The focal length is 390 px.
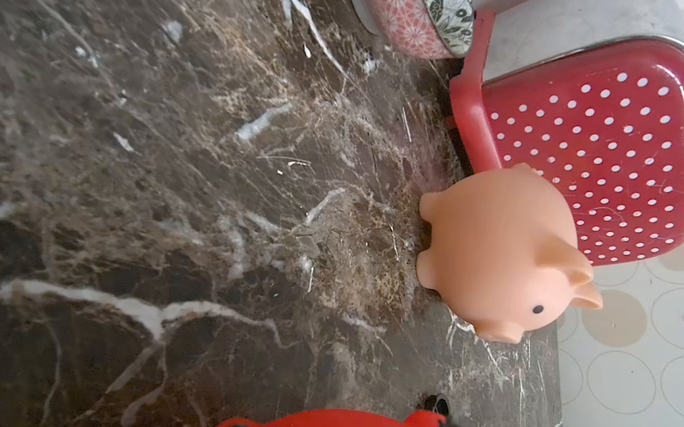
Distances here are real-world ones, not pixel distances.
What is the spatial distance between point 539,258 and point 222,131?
20.1 centimetres

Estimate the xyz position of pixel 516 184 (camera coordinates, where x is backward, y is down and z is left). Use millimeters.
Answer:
(-271, -19, -122)

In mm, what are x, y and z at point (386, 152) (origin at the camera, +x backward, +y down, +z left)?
(-281, -41, -32)

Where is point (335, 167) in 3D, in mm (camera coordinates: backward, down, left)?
(-228, -25, 4)

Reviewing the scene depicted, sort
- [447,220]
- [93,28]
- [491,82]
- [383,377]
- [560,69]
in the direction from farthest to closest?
1. [491,82]
2. [560,69]
3. [447,220]
4. [383,377]
5. [93,28]

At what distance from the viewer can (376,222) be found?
0.846ft

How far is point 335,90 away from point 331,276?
10.6cm

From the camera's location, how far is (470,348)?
0.368m

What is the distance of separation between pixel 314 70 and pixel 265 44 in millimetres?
37

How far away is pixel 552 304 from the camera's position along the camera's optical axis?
0.829 ft

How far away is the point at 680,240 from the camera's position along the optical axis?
15.25 inches

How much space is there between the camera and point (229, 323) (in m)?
0.155

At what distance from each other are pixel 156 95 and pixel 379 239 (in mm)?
157

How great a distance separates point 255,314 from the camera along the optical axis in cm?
16.6

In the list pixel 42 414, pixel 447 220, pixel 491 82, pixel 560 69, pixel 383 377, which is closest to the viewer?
pixel 42 414

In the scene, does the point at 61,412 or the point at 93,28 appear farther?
the point at 93,28

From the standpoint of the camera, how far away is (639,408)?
26.93 inches

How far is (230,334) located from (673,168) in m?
0.384

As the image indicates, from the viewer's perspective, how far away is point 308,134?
0.211 m

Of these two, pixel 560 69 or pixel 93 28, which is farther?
pixel 560 69

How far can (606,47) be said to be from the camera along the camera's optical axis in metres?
0.306

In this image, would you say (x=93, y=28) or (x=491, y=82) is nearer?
(x=93, y=28)

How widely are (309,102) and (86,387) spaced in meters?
0.159
